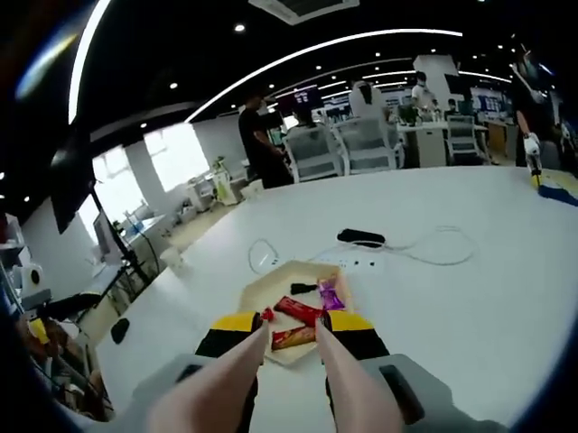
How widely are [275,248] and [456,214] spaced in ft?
1.646

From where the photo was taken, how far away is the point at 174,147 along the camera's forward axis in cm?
421.3

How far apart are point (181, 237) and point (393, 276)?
383.1cm

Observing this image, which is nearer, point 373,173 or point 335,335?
point 335,335

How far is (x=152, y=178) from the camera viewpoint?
3727 millimetres

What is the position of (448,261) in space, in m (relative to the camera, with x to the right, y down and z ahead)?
(0.295, 0.071, 0.265)

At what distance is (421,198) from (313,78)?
5.697 m

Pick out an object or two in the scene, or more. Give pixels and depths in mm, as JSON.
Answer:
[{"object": "white power strip", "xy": [357, 264], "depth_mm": 358}, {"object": "beige hexagonal tray", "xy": [267, 276], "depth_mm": 374}, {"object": "red bar", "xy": [300, 309], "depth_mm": 285}, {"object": "orange-red bar", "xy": [293, 338], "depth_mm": 244}]

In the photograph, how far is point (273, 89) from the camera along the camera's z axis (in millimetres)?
4753

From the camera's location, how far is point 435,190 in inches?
19.01

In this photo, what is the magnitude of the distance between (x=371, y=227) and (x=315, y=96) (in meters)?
2.431

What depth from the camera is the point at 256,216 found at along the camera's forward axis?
767mm

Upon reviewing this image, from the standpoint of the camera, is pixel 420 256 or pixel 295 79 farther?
pixel 295 79

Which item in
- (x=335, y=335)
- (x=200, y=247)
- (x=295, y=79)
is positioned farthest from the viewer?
(x=295, y=79)

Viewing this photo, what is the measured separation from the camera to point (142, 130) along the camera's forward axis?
331.9 centimetres

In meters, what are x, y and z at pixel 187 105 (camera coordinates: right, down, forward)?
(-2.524, -2.854, 3.468)

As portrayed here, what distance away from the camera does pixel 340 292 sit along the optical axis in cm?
29.1

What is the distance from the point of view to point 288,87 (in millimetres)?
4718
